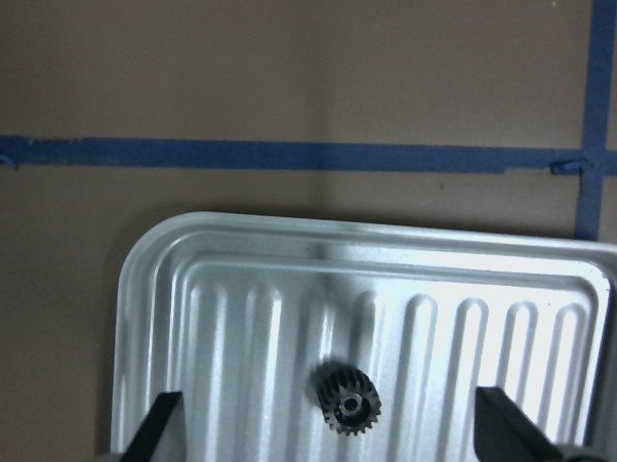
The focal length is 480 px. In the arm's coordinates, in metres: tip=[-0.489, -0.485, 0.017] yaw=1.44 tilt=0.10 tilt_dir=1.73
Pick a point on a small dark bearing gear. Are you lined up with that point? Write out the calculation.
Small dark bearing gear: pixel (351, 403)
Spot straight below the gripper: (319, 382)
Error right in the image ≈ 0.012 m
Error up in the image ≈ -0.007 m
Image right, in the arm's axes = (cos(yaw), sin(yaw)) = (cos(1.44), sin(1.44)) = (0.130, 0.991)
Image up, in the arm's axes = (-sin(yaw), cos(yaw)) = (-0.991, 0.130)
Move = error right × image right + error up × image up = 0.012 × (0.130, 0.991) + (-0.007) × (-0.991, 0.130) = (0.008, 0.011) m
Goal = tip + move = (-0.489, -0.485) + (0.008, 0.011) = (-0.481, -0.474) m
Distance to move = √(0.008² + 0.011²) = 0.014 m
Lined up (within 0.02 m)? 0.014 < 0.02, so yes
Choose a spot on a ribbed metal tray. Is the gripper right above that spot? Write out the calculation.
Ribbed metal tray: pixel (474, 280)
Spot straight below the gripper: (319, 382)
Error right in the image ≈ 0.060 m
Error up in the image ≈ 0.036 m
Image right, in the arm's axes = (cos(yaw), sin(yaw)) = (cos(1.44), sin(1.44)) = (0.130, 0.991)
Image up, in the arm's axes = (-sin(yaw), cos(yaw)) = (-0.991, 0.130)
Move = error right × image right + error up × image up = 0.060 × (0.130, 0.991) + 0.036 × (-0.991, 0.130) = (-0.028, 0.064) m
Goal = tip + move = (-0.489, -0.485) + (-0.028, 0.064) = (-0.517, -0.421) m
Distance to move = √((-0.028)² + 0.064²) = 0.070 m
Lined up (within 0.02 m)? 0.070 ≥ 0.02, so no
